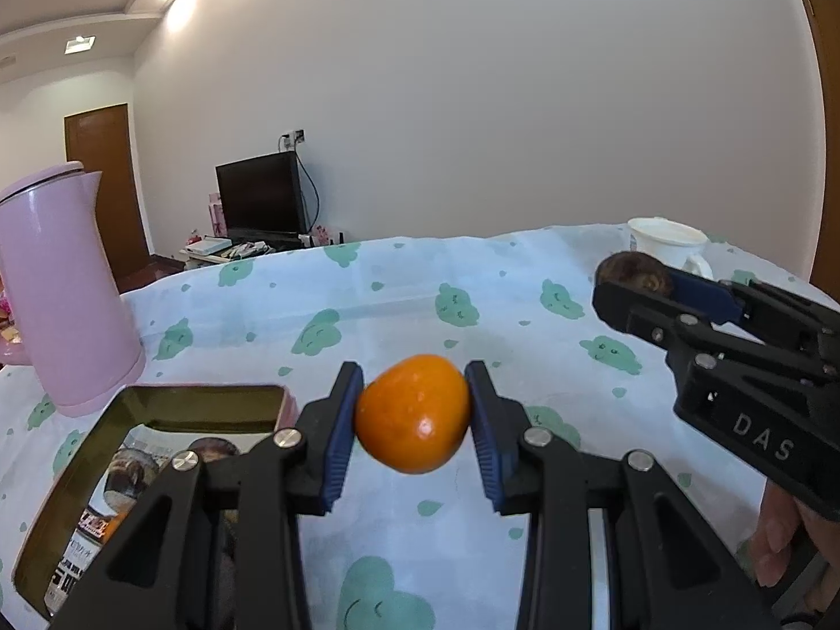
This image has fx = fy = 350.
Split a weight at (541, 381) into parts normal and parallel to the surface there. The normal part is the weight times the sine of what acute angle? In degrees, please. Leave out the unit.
90
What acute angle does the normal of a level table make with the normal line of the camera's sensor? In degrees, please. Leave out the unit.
62
